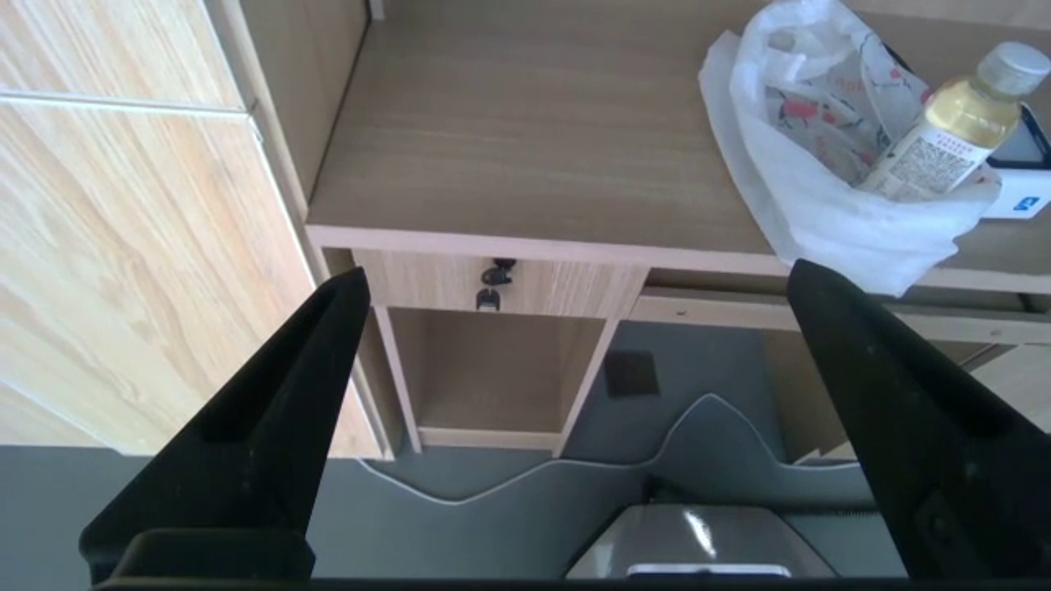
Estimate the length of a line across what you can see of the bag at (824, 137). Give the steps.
True span ≈ 27.0 cm
Endpoints: (744, 37), (930, 268)
Span in pixels = √((930 - 744)² + (268 - 37)²) = 297 px
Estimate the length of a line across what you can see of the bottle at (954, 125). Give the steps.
True span ≈ 6.1 cm
Endpoints: (929, 100), (986, 157)
Span in pixels = √((986 - 929)² + (157 - 100)²) = 81 px
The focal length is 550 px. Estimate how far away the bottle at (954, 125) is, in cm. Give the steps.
Depth = focal length · true span / span in pixels = 550 · 6.1 / 81 = 41.4 cm
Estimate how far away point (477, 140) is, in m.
0.530
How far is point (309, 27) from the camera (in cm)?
44.1
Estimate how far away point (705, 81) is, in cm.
56.0
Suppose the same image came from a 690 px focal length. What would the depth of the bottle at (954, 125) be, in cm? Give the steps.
Depth = focal length · true span / span in pixels = 690 · 6.1 / 81 = 52.0 cm
